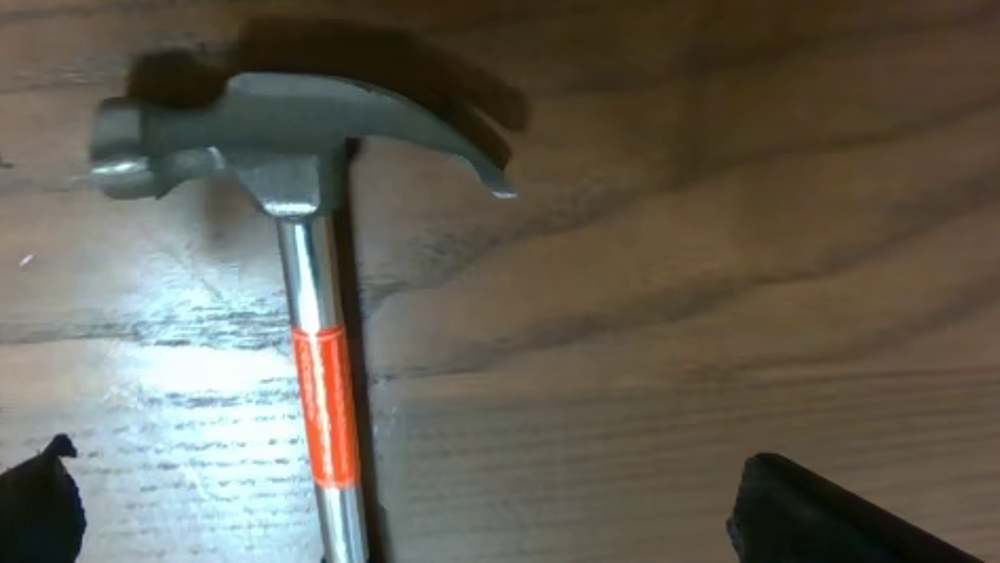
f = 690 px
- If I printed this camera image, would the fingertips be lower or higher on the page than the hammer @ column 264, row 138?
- lower
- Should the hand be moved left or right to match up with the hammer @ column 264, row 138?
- left
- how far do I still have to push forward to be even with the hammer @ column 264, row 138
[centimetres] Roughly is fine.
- roughly 3 centimetres
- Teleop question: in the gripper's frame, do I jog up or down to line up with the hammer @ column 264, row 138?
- up
